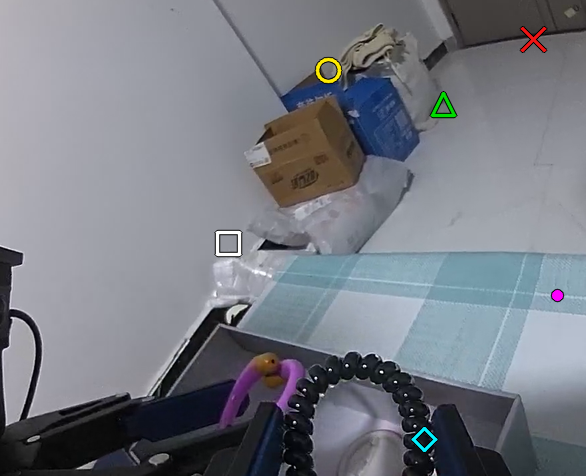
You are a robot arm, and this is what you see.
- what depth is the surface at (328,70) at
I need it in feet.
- 5.0 feet.
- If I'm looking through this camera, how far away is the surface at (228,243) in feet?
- 4.0 feet.
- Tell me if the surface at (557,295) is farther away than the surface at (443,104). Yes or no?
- No.
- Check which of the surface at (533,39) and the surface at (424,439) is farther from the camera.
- The surface at (533,39).
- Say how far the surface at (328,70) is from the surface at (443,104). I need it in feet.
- 1.6 feet.
